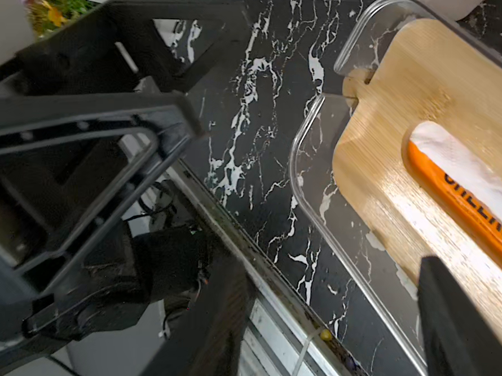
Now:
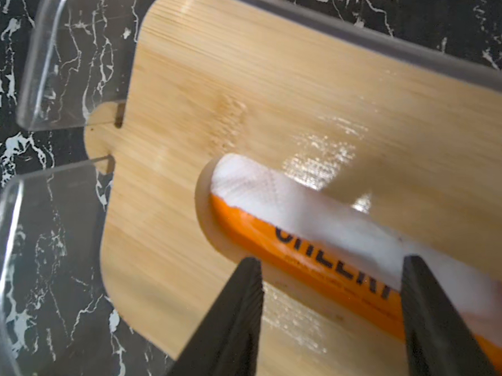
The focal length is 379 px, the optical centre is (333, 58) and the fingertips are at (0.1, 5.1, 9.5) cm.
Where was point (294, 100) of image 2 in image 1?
[483, 107]
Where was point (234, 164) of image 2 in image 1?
[429, 128]
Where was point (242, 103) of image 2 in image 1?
[449, 97]
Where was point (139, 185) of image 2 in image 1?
[370, 120]
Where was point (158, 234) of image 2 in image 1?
[373, 150]
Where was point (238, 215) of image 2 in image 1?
[423, 157]
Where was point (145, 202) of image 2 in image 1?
[371, 131]
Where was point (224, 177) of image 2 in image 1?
[420, 134]
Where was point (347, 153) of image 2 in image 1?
out of view
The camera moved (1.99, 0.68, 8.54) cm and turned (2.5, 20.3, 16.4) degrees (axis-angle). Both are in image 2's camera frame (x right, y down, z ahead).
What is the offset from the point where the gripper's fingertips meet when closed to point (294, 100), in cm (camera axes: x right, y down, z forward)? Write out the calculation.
Match in image 1: (483, 107)
Lens distortion: small
With the camera's turn undone = (483, 107) rotated by (-2.5, -20.3, -16.4) degrees = (353, 97)
Parallax in x = 353 - 294 = 59 px
Pixels from centre = 353 - 333 = 20 px
Depth = (focal length * move right - pixels from centre * move ahead) / parallax = (379 * 1.99 - 20 * 8.54) / 59 = (754.21 - 170.8) / 59 = 583.41 / 59 = 9.9 cm
Right of the camera = (x - centre x) * depth / focal length = (294 - 333) * 9.9 / 379 = -1.0 cm
Down from the camera = (y - centre y) * depth / focal length = (100 - 58) * 9.9 / 379 = 1.1 cm
From the fingertips = (right, down, depth) - fingertips = (-1.0, 1.1, 9.9) - (0.1, 5.1, 9.5) = (-1.1, -4.0, 0.4) cm
Between the fingers? no
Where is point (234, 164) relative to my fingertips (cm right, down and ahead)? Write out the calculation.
Match in image 1: (429, 128)
Lens distortion: small
With the camera's turn undone = (429, 128) rotated by (-2.5, -20.3, -16.4) degrees = (312, 132)
Parallax in x = 312 - 234 = 78 px
Pixels from centre = 312 - 333 = -21 px
Depth = (focal length * move right - pixels from centre * move ahead) / parallax = (379 * 1.99 - (-21) * 8.54) / 78 = (754.21 - (-179.34)) / 78 = 933.55 / 78 = 12.0 cm
Right of the camera ≈ -3.1 cm
Down from the camera ≈ 3.1 cm
From the fingertips = (right, down, depth) - fingertips = (-3.1, 3.1, 12.0) - (0.1, 5.1, 9.5) = (-3.2, -2.0, 2.5) cm
Between the fingers? no
